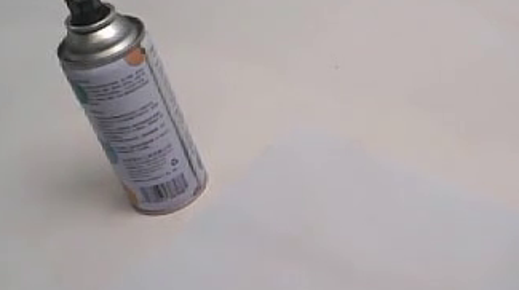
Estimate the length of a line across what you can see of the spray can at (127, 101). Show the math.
Actual span ~ 5.6 cm
Edge pixels: (90, 120), (167, 81)
Span in pixels = sqrt((167 - 90)**2 + (120 - 81)**2) = 86 px
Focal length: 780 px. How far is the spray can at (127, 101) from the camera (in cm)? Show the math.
Depth = focal length * actual span / span in pixels = 780 * 5.6 / 86 = 50.8 cm
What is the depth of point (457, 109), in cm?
59.5
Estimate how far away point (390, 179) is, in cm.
55.1
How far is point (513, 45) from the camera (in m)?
0.64
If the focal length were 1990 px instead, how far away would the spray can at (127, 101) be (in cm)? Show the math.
Depth = focal length * actual span / span in pixels = 1990 * 5.6 / 86 = 129.6 cm
